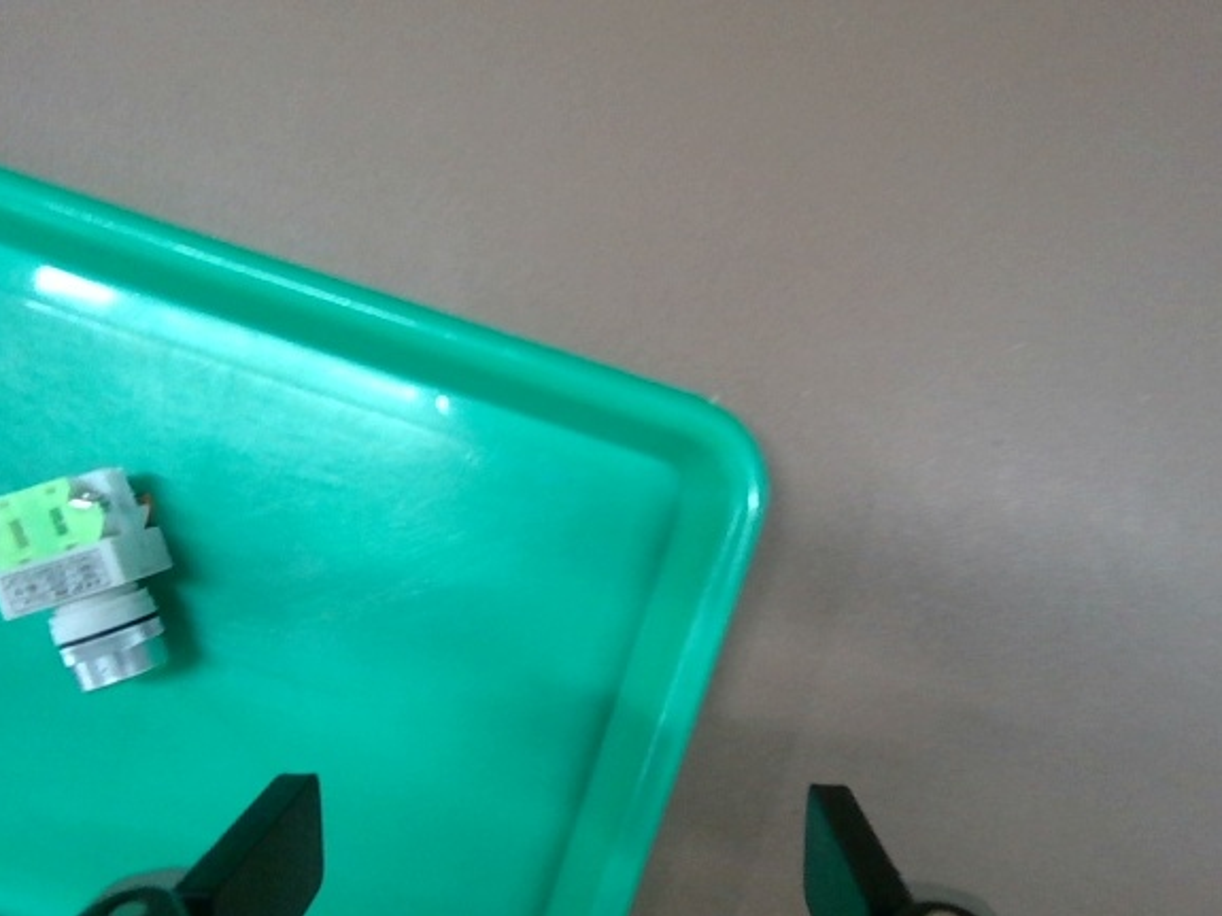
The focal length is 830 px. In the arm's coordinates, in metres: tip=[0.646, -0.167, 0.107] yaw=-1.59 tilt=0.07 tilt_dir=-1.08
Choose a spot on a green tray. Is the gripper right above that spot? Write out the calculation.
Green tray: at (632, 702)
Spot straight below the gripper: (567, 689)
Gap right in the image ≈ 0.021 m
Gap up in the image ≈ -0.003 m
Image right, in the arm's axes = (cos(yaw), sin(yaw)) = (cos(-1.59), sin(-1.59)) = (-0.019, -1.000)
Image up, in the arm's axes = (-sin(yaw), cos(yaw)) = (1.000, -0.019)
Move = gap right · image right + gap up · image up = 0.021 · (-0.019, -1.000) + (-0.003) · (1.000, -0.019) = (-0.003, -0.021) m
New position = tip + move = (0.646, -0.167) + (-0.003, -0.021) = (0.643, -0.188) m
Length of the move = √((-0.003)² + (-0.021)²) = 0.021 m
Lined up (within 0.02 m)? 0.021 ≥ 0.02, so no
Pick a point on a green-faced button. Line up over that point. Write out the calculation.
Green-faced button: at (75, 579)
Spot straight below the gripper: (567, 689)
Gap right in the image ≈ -0.138 m
Gap up in the image ≈ 0.044 m
Image right, in the arm's axes = (cos(yaw), sin(yaw)) = (cos(-1.59), sin(-1.59)) = (-0.019, -1.000)
Image up, in the arm's axes = (-sin(yaw), cos(yaw)) = (1.000, -0.019)
Move = gap right · image right + gap up · image up = -0.138 · (-0.019, -1.000) + 0.044 · (1.000, -0.019) = (0.047, 0.137) m
New position = tip + move = (0.646, -0.167) + (0.047, 0.137) = (0.693, -0.030) m
Length of the move = √(0.047² + 0.137²) = 0.145 m
Lined up already (within 0.02 m)? 0.145 ≥ 0.02, so no
